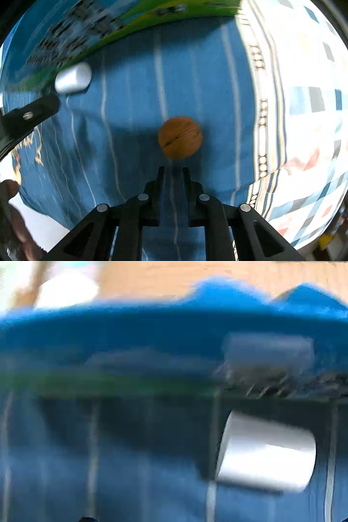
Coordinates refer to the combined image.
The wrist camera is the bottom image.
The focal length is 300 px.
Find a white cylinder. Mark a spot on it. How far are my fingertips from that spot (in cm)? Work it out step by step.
Where the fingertips would meet: at (217, 510), depth ≈ 13.1 cm
White cylinder: at (265, 459), depth ≈ 13.3 cm
Ahead = object depth − fingertip depth = 13.3 − 13.1 = 0.2 cm
Right of the fingertips ≈ 2.2 cm
Down from the fingertips ≈ -2.3 cm
Distance = √(ahead² + right² + down²) = √(0.2² + 2.2² + (-2.3)²) = 3.2 cm
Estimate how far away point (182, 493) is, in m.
0.152
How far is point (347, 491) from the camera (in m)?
0.155
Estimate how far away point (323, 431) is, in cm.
15.6
